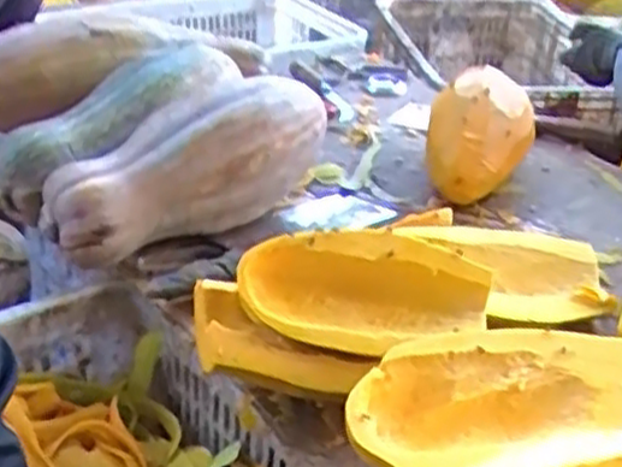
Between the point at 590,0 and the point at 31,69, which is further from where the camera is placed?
the point at 590,0

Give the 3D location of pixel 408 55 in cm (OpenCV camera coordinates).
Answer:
(15.1, -27.5, 135.3)

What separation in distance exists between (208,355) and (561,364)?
26.0 centimetres

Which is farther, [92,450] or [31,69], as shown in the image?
[31,69]

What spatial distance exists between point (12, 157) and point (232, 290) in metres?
0.325

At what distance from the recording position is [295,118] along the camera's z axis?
86.1 centimetres

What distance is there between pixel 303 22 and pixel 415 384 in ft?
3.354

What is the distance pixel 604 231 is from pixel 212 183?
0.429 metres

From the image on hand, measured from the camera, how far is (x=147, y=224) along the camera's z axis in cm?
79.9

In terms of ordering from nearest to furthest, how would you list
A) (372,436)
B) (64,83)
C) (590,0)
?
(372,436), (64,83), (590,0)

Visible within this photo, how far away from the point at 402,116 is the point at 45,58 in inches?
17.25

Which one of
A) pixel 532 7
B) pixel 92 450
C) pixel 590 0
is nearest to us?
pixel 92 450

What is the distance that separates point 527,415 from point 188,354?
0.977 ft

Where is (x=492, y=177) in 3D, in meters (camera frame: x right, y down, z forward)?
(0.185, -0.057, 0.885)

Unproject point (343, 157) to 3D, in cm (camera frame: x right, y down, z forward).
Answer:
(3.8, -9.0, 102.6)

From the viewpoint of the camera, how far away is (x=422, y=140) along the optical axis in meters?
1.052

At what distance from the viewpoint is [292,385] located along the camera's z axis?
0.642 m

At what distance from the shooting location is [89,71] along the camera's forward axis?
98.3cm

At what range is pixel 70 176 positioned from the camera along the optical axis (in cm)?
80.0

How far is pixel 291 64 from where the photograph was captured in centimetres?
129.2

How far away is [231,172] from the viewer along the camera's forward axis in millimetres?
824

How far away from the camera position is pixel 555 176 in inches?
40.77

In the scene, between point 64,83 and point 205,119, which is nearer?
point 205,119
